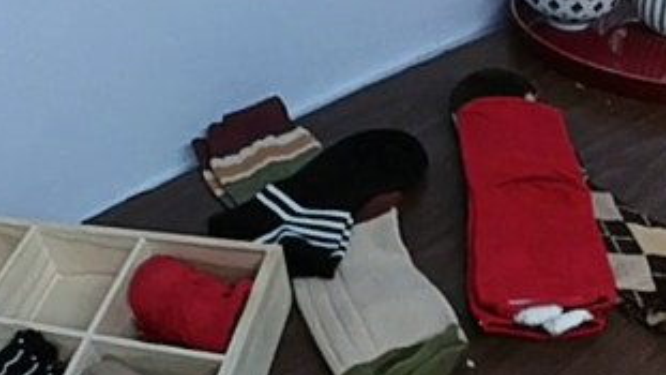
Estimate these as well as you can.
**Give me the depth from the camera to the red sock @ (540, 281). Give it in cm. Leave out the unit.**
43.6

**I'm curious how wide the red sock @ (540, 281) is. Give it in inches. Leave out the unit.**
3.2

